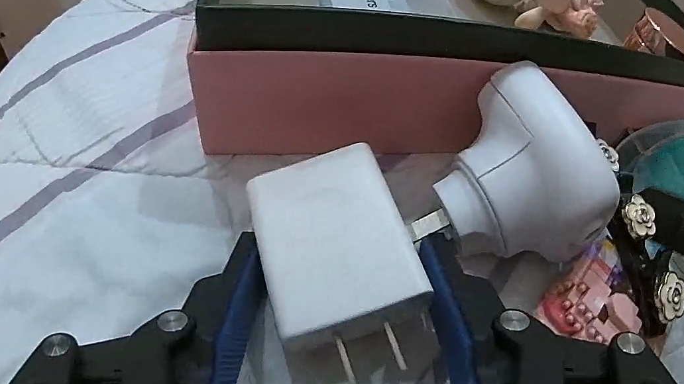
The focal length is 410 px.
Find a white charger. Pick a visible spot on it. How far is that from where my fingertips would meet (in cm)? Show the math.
Where the fingertips would meet: pixel (337, 243), depth ≈ 13.1 cm
White charger: pixel (342, 268), depth ≈ 9.8 cm
Ahead = object depth − fingertip depth = 9.8 − 13.1 = -3.3 cm
Right of the fingertips ≈ 0.1 cm
Down from the fingertips ≈ -0.2 cm
Distance = √(ahead² + right² + down²) = √((-3.3)² + 0.1² + (-0.2)²) = 3.3 cm
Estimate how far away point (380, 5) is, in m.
0.154
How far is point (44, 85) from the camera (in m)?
0.147
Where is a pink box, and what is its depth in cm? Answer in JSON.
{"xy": [254, 100], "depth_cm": 12.4}
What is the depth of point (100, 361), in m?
0.063
